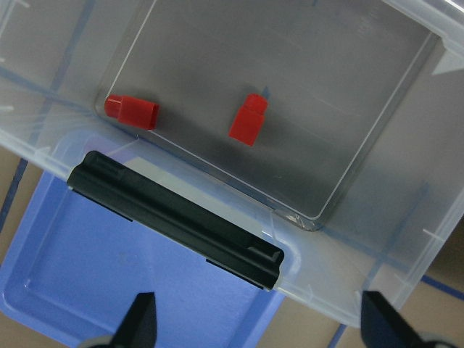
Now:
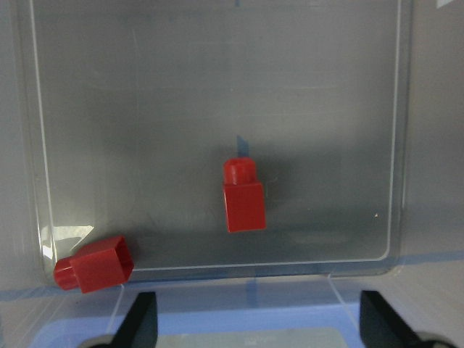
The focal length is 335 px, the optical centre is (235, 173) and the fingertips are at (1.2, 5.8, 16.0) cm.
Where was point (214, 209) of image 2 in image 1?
[225, 122]
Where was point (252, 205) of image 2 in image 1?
[252, 126]
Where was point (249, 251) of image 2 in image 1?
[230, 163]
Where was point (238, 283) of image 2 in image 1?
[212, 181]
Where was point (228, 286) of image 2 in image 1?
[205, 178]
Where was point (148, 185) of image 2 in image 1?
[192, 84]
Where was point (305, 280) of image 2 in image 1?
[255, 203]
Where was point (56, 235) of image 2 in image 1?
[116, 84]
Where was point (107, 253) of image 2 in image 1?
[148, 105]
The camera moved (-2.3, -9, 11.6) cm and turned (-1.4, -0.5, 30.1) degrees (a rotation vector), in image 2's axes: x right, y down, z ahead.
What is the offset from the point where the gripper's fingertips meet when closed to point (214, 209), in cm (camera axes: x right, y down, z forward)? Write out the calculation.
In image 1: (225, 122)
Lens distortion: small
Without the rotation = (225, 122) rotated by (1.4, 0.5, -30.1) degrees = (201, 125)
Disparity in y = 125 − 209 = -84 px
Pixels from centre = 125 − 173 = -48 px
Depth = (focal length × move down − pixels from centre × move ahead) / disparity = (335 × (-9) − (-48) × 11.6) / (-84) = (-3015 − (-556.8)) / (-84) = -2458.2 / (-84) = 29.3 cm
Right of the camera = (x − centre x) × depth / focal length = (214 − 235) × 29.3 / 335 = -1.8 cm
Down from the camera = (y − centre y) × depth / focal length = (209 − 173) × 29.3 / 335 = 3.1 cm
From the fingertips = (right, down, depth) − fingertips = (-1.8, 3.1, 29.3) − (1.2, 5.8, 16.0) = (-3.0, -2.7, 13.3) cm
Between the fingers? no
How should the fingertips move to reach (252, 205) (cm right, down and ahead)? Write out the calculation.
In image 1: (252, 126)
Lens distortion: small
Without the rotation = (252, 126) rotated by (1.4, 0.5, -30.1) degrees = (227, 115)
Disparity in y = 115 − 205 = -90 px
Pixels from centre = 115 − 173 = -58 px
Depth = (focal length × move down − pixels from centre × move ahead) / disparity = (335 × (-9) − (-58) × 11.6) / (-90) = (-3015 − (-672.8)) / (-90) = -2342.2 / (-90) = 26.0 cm
Right of the camera = (x − centre x) × depth / focal length = (252 − 235) × 26.0 / 335 = 1.3 cm
Down from the camera = (y − centre y) × depth / focal length = (205 − 173) × 26.0 / 335 = 2.5 cm
From the fingertips = (right, down, depth) − fingertips = (1.3, 2.5, 26.0) − (1.2, 5.8, 16.0) = (0.1, -3.3, 10.0) cm
Between the fingers? no
